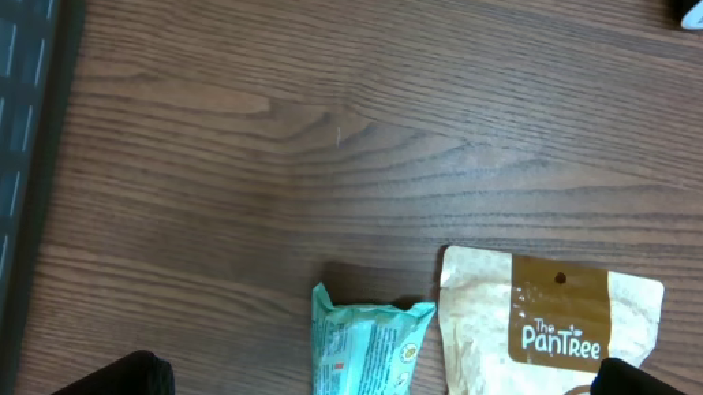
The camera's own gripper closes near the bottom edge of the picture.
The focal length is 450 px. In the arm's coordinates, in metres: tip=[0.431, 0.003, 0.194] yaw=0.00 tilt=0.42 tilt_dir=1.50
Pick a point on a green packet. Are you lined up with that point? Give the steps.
Green packet: at (366, 336)
Going straight down, the gripper lands at: (366, 260)
Offset right in the image ≈ 0.000 m
Offset up in the image ≈ -0.042 m
Image right, in the arm's axes = (cos(yaw), sin(yaw)) = (cos(0.00), sin(0.00)) = (1.000, 0.000)
Image up, in the arm's axes = (-sin(yaw), cos(yaw)) = (0.000, 1.000)
Move = offset right * image right + offset up * image up = 0.000 * (1.000, 0.000) + (-0.042) * (0.000, 1.000) = (0.000, -0.042) m
Goal = tip + move = (0.431, 0.003) + (0.000, -0.042) = (0.431, -0.039) m
Distance to move = sqrt(0.000^2 + (-0.042)^2) = 0.042 m
Lined up (within 0.02 m)? 0.042 >= 0.02, so no
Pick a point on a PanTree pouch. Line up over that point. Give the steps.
PanTree pouch: at (538, 316)
Going straight down, the gripper lands at: (366, 260)
Offset right in the image ≈ 0.107 m
Offset up in the image ≈ -0.031 m
Image right, in the arm's axes = (cos(yaw), sin(yaw)) = (cos(0.00), sin(0.00)) = (1.000, 0.000)
Image up, in the arm's axes = (-sin(yaw), cos(yaw)) = (0.000, 1.000)
Move = offset right * image right + offset up * image up = 0.107 * (1.000, 0.000) + (-0.031) * (0.000, 1.000) = (0.107, -0.031) m
Goal = tip + move = (0.431, 0.003) + (0.107, -0.031) = (0.538, -0.028) m
Distance to move = sqrt(0.107^2 + (-0.031)^2) = 0.111 m
Lined up before the move (within 0.02 m)? 0.111 >= 0.02, so no
